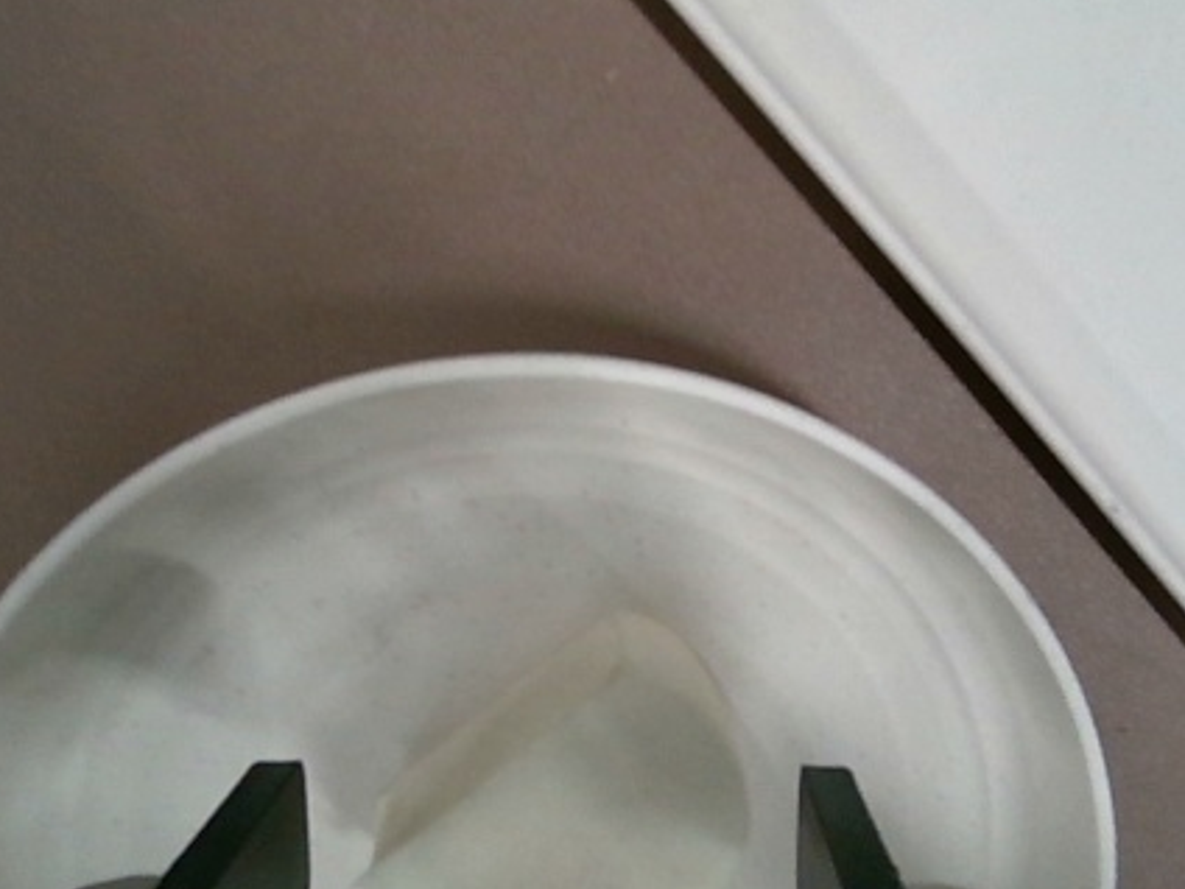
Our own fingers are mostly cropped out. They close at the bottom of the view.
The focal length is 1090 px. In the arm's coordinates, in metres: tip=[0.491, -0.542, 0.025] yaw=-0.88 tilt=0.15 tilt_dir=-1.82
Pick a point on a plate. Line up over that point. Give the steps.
Plate: at (76, 566)
Spot straight below the gripper: (545, 760)
Offset right in the image ≈ -0.067 m
Offset up in the image ≈ 0.046 m
Image right, in the arm's axes = (cos(yaw), sin(yaw)) = (cos(-0.88), sin(-0.88)) = (0.637, -0.771)
Image up, in the arm's axes = (-sin(yaw), cos(yaw)) = (0.771, 0.637)
Move = offset right × image right + offset up × image up = -0.067 × (0.637, -0.771) + 0.046 × (0.771, 0.637) = (-0.007, 0.081) m
Goal = tip + move = (0.491, -0.542) + (-0.007, 0.081) = (0.484, -0.461) m
Distance to move = √((-0.007)² + 0.081²) = 0.081 m
Lined up to begin with (within 0.02 m)? 0.081 ≥ 0.02, so no
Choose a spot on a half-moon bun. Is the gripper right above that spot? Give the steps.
Half-moon bun: at (554, 854)
Spot straight below the gripper: (545, 760)
Offset right in the image ≈ 0.001 m
Offset up in the image ≈ -0.019 m
Image right, in the arm's axes = (cos(yaw), sin(yaw)) = (cos(-0.88), sin(-0.88)) = (0.637, -0.771)
Image up, in the arm's axes = (-sin(yaw), cos(yaw)) = (0.771, 0.637)
Move = offset right × image right + offset up × image up = 0.001 × (0.637, -0.771) + (-0.019) × (0.771, 0.637) = (-0.014, -0.013) m
Goal = tip + move = (0.491, -0.542) + (-0.014, -0.013) = (0.477, -0.555) m
Distance to move = √((-0.014)² + (-0.013)²) = 0.019 m
Lined up (within 0.02 m)? 0.019 < 0.02, so yes
